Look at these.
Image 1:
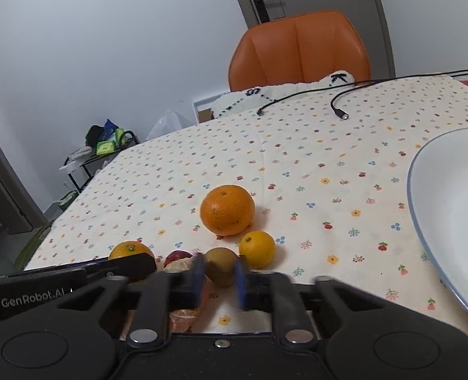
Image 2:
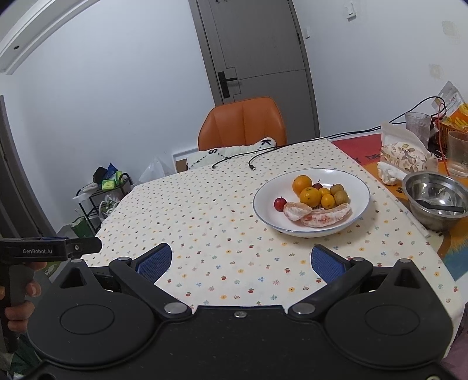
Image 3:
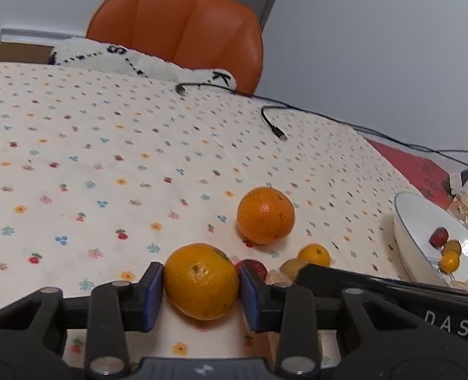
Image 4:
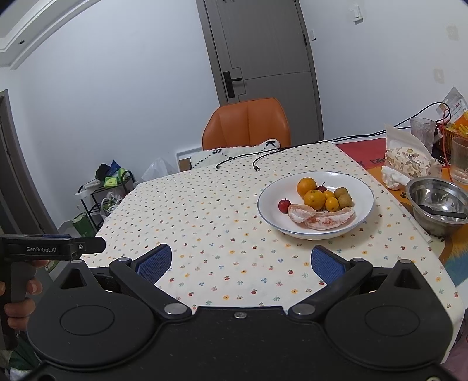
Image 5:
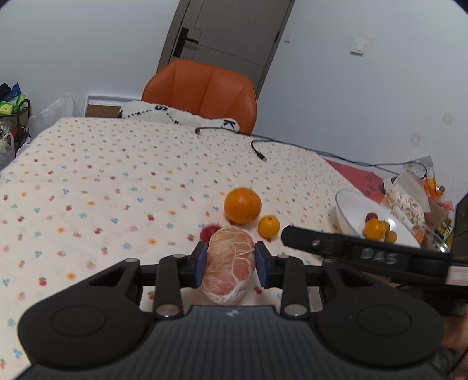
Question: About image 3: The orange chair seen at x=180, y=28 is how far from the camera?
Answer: around 825 mm

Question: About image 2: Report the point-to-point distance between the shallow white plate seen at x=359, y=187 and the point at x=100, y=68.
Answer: around 2245 mm

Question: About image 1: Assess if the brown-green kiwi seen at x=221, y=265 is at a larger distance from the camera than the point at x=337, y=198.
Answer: no

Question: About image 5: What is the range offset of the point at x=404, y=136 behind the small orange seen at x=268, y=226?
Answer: around 510 mm

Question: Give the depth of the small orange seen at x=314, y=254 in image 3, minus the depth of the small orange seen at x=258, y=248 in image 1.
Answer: 44 mm

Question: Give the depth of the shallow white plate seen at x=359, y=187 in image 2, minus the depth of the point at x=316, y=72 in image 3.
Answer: -1038 mm

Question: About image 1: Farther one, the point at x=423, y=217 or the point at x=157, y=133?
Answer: the point at x=157, y=133

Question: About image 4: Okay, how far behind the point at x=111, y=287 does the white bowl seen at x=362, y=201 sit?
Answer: around 264 mm

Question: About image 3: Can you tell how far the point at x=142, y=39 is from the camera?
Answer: around 798 mm

